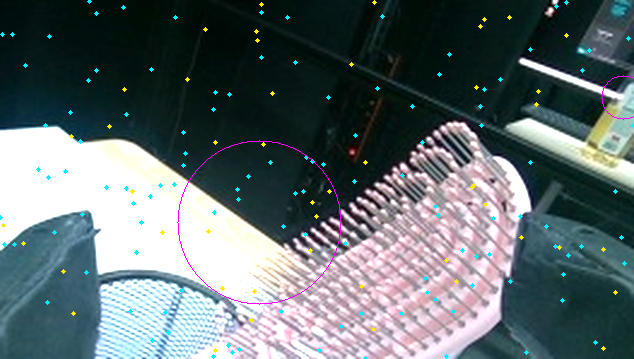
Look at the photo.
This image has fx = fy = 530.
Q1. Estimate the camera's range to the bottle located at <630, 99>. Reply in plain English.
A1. Relative to the camera, the bottle located at <630, 99> sits at a depth of 1.07 m.

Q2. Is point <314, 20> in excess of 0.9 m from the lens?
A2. Yes

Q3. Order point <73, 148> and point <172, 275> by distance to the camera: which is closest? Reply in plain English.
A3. Depth-wise, of point <73, 148> and point <172, 275>, the nearer is point <172, 275>.

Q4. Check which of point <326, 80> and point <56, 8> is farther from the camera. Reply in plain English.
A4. Of point <326, 80> and point <56, 8>, the one with the larger depth is point <326, 80>.

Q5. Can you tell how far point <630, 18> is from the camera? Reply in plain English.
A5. Point <630, 18> is at a depth of 1.34 m.

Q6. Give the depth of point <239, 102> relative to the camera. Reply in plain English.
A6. The camera sees point <239, 102> at a depth of 1.44 m.

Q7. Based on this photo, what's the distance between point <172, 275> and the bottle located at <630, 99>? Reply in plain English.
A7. Between point <172, 275> and the bottle located at <630, 99>, the distance is 1.07 m.

